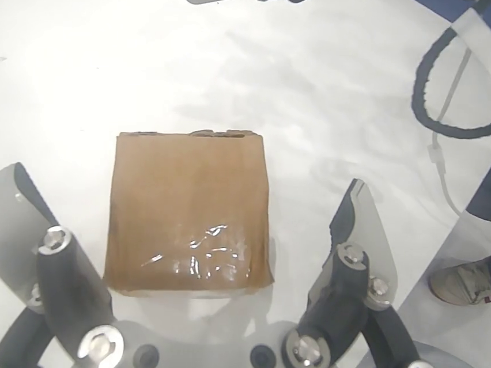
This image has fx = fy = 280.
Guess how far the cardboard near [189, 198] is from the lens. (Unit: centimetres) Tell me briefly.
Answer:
The range from the camera to the cardboard near [189, 198] is 13.4 centimetres.
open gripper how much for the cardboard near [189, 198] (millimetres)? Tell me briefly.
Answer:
Edge to edge, the cardboard near [189, 198] spans 77 millimetres.
